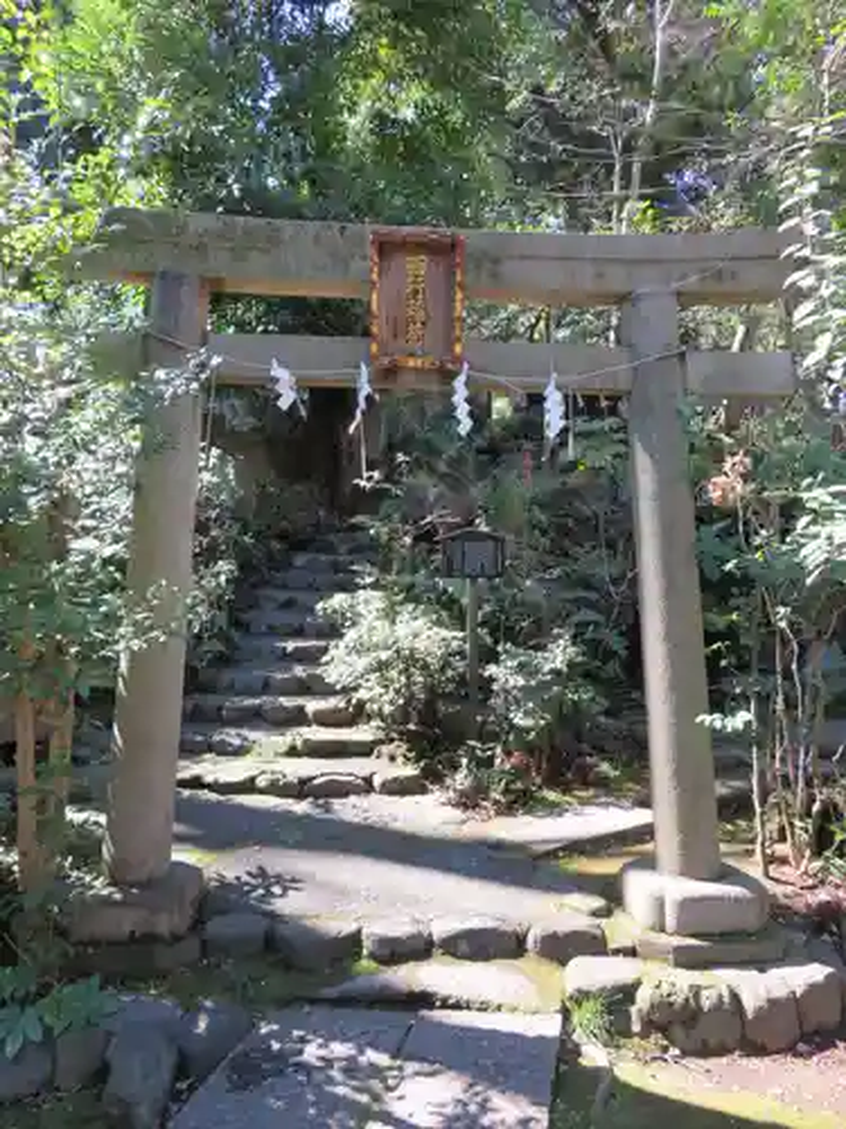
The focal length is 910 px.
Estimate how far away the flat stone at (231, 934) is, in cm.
416.0
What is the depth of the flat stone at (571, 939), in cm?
418.8
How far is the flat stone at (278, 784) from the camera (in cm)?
660.2
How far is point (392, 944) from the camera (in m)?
4.156
